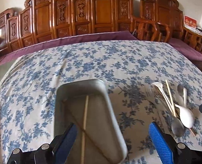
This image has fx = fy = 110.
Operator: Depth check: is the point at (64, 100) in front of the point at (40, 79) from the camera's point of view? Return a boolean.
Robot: True
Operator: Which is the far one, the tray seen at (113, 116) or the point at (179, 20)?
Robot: The point at (179, 20)
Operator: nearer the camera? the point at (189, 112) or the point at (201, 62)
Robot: The point at (189, 112)
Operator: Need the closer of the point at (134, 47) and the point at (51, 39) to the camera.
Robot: The point at (134, 47)
